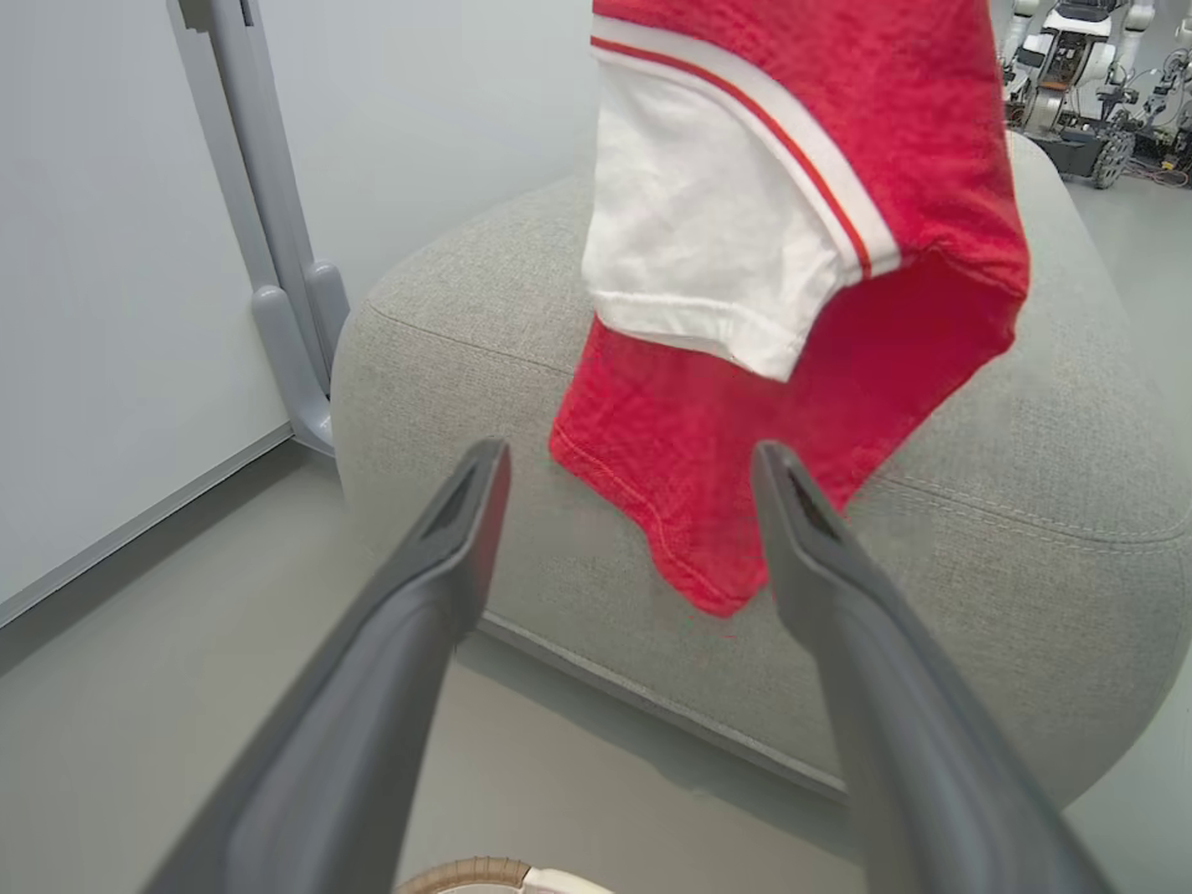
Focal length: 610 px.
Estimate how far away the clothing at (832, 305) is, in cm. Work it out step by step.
Actual span ≈ 17.1 cm
Endpoints: (587, 281), (1013, 324)
Apparent span = √((1013 - 587)² + (324 - 281)²) = 428 px
Distance = focal length × actual span / apparent span = 610 × 17.1 / 428 = 24.4 cm
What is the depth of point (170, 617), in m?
0.557
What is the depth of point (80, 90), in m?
0.423
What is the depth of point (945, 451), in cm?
29.5
